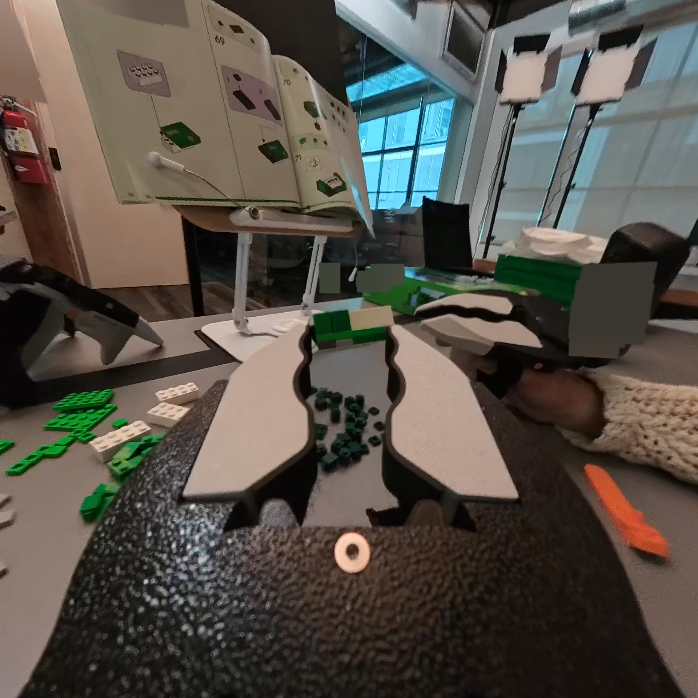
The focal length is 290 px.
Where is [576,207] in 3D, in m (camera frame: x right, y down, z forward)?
(2.750, -1.710, 3.536)

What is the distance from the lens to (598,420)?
0.844ft

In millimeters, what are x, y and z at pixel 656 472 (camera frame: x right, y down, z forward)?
(253, 101, 241)

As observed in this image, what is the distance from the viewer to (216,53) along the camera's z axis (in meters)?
0.274

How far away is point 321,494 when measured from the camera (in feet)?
0.633

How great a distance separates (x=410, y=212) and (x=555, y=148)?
1.814 m

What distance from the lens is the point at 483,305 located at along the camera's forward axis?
249 mm

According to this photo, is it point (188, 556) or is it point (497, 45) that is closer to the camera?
point (188, 556)

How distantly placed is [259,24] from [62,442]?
45.0 cm

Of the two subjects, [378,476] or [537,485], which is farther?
[378,476]

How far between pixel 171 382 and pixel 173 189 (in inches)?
7.15

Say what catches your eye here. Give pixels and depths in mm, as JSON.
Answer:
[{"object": "larger green build", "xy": [540, 272], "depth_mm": 697}, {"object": "open instruction book", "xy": [226, 113], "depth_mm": 284}]

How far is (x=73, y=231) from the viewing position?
2.724m

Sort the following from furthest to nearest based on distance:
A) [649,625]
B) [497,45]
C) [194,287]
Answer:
[497,45] > [194,287] > [649,625]

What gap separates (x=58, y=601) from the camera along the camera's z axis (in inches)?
5.09

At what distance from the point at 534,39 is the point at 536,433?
7.688 feet

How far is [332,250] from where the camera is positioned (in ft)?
12.254

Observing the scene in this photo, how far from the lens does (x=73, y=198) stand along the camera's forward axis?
2.644 meters
